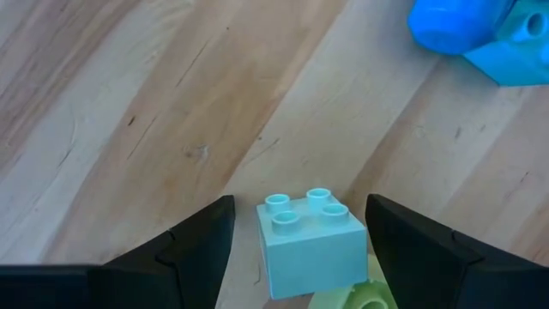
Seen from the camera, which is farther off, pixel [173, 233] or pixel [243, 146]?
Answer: pixel [243, 146]
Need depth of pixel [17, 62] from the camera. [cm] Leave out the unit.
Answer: 8.6
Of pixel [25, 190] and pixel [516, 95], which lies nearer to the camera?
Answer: pixel [25, 190]
